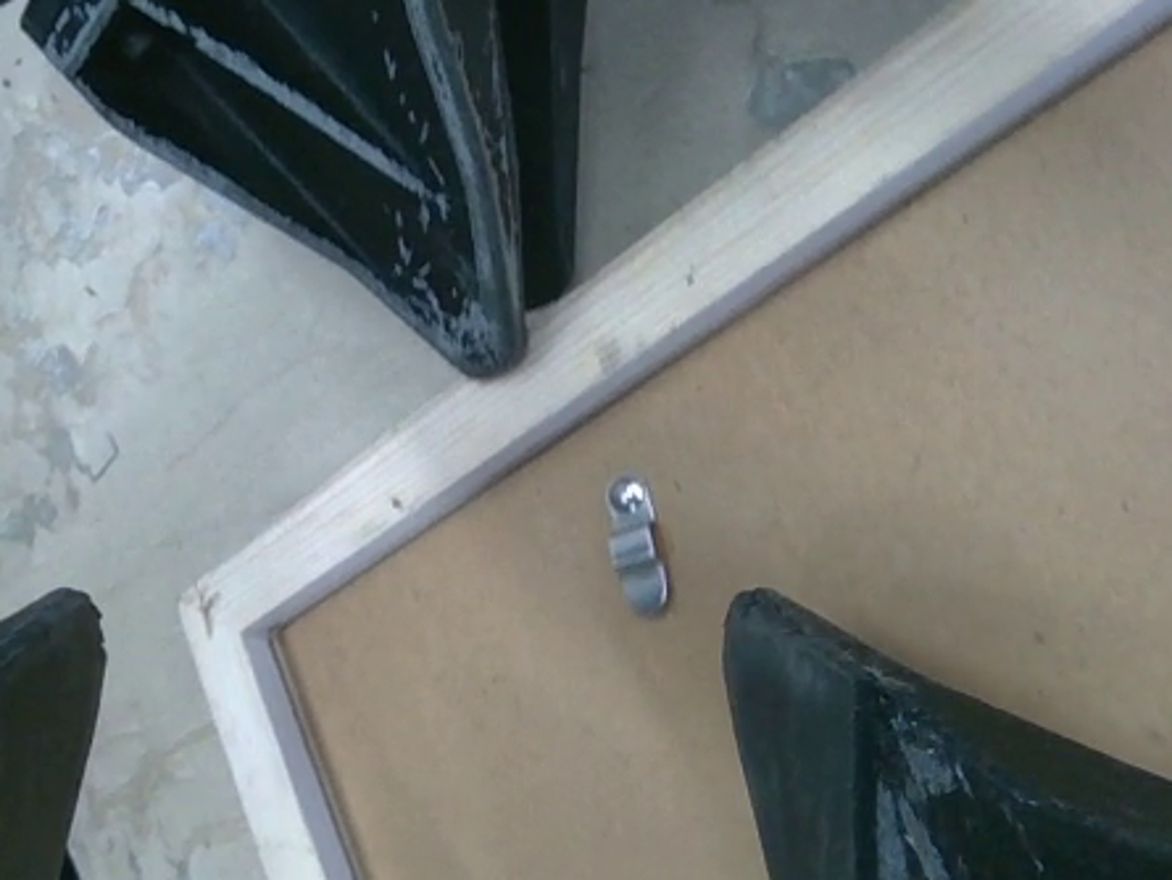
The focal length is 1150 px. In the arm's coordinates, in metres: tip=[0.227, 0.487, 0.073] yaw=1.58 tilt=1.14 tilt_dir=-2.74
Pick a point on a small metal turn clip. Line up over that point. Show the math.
Small metal turn clip: at (638, 562)
Going straight down, the gripper lands at: (605, 611)
Gap right in the image ~ 0.007 m
Gap up in the image ~ 0.007 m
Image right, in the arm's axes = (cos(yaw), sin(yaw)) = (cos(1.58), sin(1.58)) = (-0.009, 1.000)
Image up, in the arm's axes = (-sin(yaw), cos(yaw)) = (-1.000, -0.009)
Move = gap right * image right + gap up * image up = 0.007 * (-0.009, 1.000) + 0.007 * (-1.000, -0.009) = (-0.007, 0.007) m
Goal = tip + move = (0.227, 0.487) + (-0.007, 0.007) = (0.220, 0.494) m
Distance to move = sqrt((-0.007)**2 + 0.007**2) = 0.010 m
Lined up before moving (within 0.02 m)? 0.010 < 0.02, so yes
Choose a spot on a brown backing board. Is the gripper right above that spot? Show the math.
Brown backing board: at (1096, 438)
Going straight down, the gripper lands at: (605, 611)
Gap right in the image ~ 0.071 m
Gap up in the image ~ 0.021 m
Image right, in the arm's axes = (cos(yaw), sin(yaw)) = (cos(1.58), sin(1.58)) = (-0.009, 1.000)
Image up, in the arm's axes = (-sin(yaw), cos(yaw)) = (-1.000, -0.009)
Move = gap right * image right + gap up * image up = 0.071 * (-0.009, 1.000) + 0.021 * (-1.000, -0.009) = (-0.022, 0.071) m
Goal = tip + move = (0.227, 0.487) + (-0.022, 0.071) = (0.205, 0.558) m
Distance to move = sqrt((-0.022)**2 + 0.071**2) = 0.074 m
Lined up (within 0.02 m)? 0.074 >= 0.02, so no
